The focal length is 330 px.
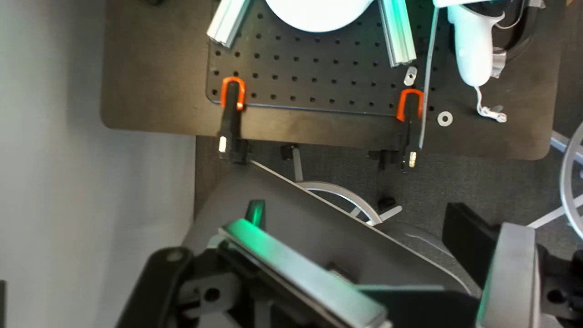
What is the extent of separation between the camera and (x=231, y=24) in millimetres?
415

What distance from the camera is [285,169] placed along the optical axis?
125.9 cm

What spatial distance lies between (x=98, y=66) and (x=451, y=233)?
2.230 feet

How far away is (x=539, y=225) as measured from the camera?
124.2 centimetres

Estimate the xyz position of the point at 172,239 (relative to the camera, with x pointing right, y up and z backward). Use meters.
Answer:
(-0.381, -0.233, -1.058)

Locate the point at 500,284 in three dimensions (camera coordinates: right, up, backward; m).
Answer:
(0.055, -0.031, -0.088)

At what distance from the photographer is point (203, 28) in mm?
440

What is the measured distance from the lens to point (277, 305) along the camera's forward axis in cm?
9.1

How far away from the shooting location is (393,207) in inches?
48.65

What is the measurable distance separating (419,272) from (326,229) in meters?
0.14

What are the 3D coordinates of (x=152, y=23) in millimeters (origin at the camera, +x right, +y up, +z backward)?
(-186, 189, -443)

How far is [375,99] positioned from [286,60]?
0.12 m

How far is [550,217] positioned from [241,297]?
1476mm

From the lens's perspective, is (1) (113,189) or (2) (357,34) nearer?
(2) (357,34)

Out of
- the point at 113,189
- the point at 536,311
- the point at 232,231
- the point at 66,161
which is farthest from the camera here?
the point at 113,189

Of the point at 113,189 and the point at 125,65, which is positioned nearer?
the point at 125,65

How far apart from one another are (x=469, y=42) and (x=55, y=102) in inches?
23.47

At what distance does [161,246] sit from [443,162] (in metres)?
1.02

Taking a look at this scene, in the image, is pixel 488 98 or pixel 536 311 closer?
pixel 536 311

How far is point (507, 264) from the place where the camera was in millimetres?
98

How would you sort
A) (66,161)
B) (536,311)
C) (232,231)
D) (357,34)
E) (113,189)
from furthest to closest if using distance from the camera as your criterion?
(113,189), (66,161), (357,34), (232,231), (536,311)

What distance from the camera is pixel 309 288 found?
8.4 centimetres

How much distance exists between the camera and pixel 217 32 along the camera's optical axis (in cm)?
41.7
